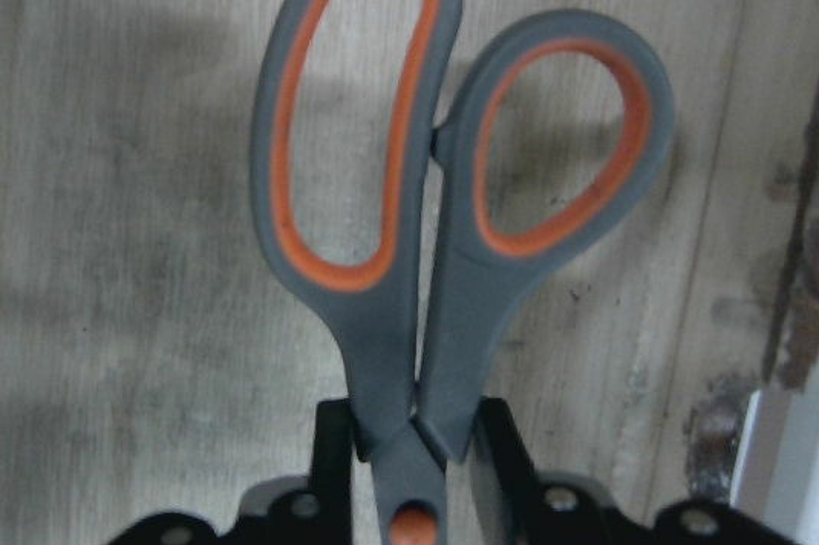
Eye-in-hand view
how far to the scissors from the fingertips approximately 1.9 cm
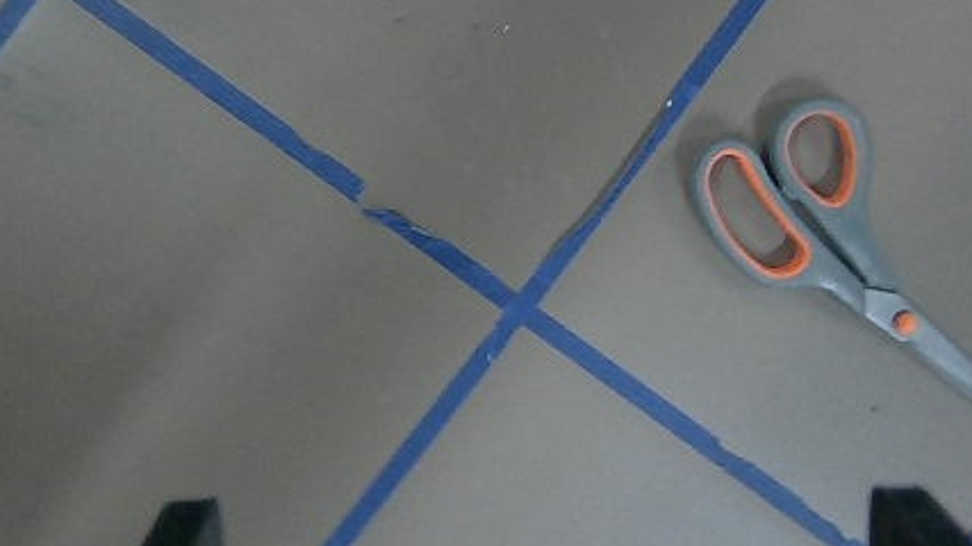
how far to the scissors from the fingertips approximately 32.0 cm
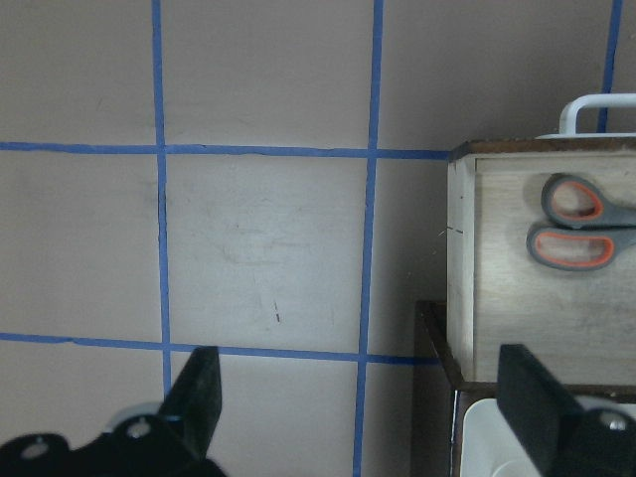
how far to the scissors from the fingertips approximately 31.5 cm
